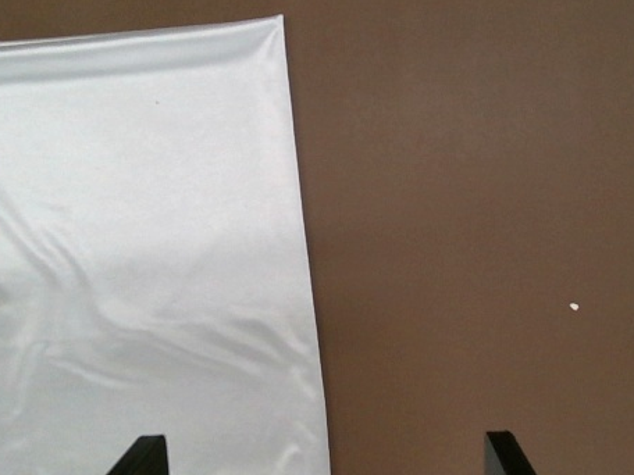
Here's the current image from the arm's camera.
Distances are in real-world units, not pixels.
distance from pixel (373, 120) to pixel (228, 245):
0.215 m.
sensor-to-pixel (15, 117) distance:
0.625 m.
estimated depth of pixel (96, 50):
0.610 m.
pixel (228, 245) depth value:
0.623 m.
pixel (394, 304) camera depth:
0.616 m.
